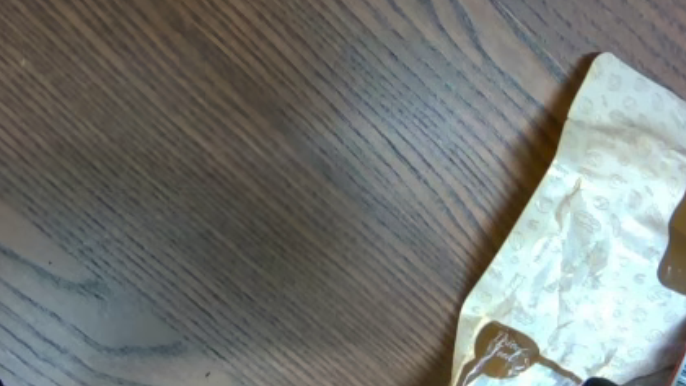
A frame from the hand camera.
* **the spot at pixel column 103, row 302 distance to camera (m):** 0.185
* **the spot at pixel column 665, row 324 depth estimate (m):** 0.183
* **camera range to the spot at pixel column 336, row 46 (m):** 0.180
